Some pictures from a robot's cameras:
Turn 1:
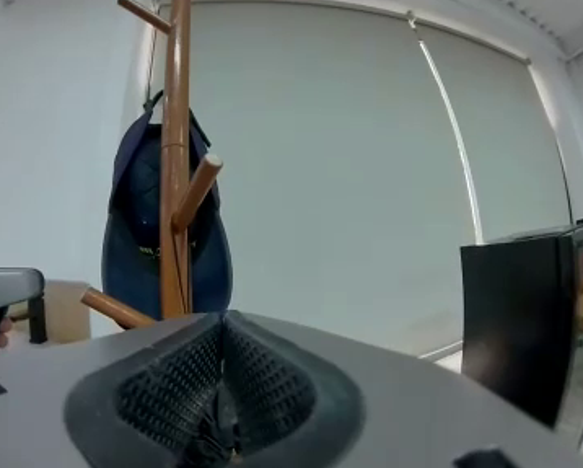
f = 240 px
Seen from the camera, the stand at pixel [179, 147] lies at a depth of 9.3 in.
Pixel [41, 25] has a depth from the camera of 22.3 in.
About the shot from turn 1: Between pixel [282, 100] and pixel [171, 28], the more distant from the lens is pixel [282, 100].
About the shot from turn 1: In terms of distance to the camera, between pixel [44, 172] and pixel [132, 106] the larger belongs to pixel [132, 106].
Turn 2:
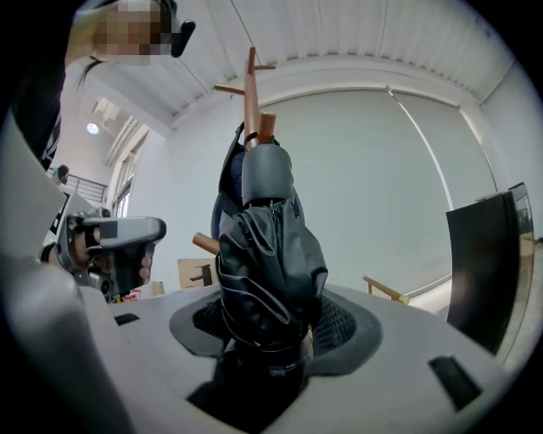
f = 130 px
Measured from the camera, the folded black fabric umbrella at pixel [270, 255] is 2.9 in away.
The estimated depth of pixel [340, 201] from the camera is 35.1 in.
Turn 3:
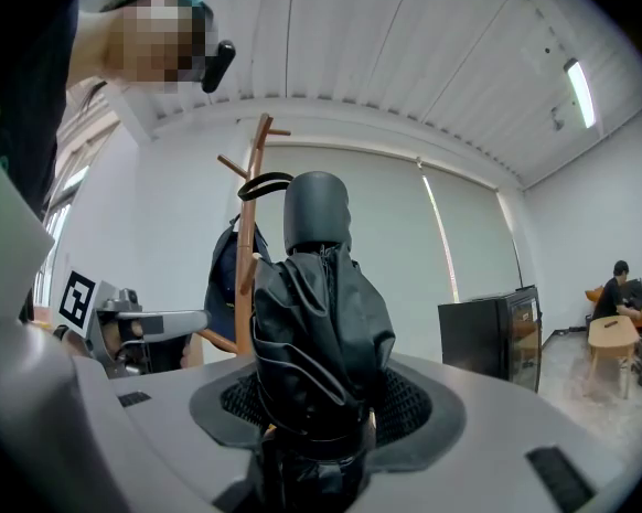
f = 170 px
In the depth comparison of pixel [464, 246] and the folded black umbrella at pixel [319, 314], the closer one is the folded black umbrella at pixel [319, 314].
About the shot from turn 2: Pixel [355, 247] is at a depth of 32.0 in.
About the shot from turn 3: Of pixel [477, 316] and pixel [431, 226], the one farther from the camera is pixel [431, 226].
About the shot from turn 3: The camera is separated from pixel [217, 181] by 40.8 in.
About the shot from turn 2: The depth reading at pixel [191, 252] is 36.8 in.
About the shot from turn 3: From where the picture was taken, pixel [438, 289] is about 49.6 in away.
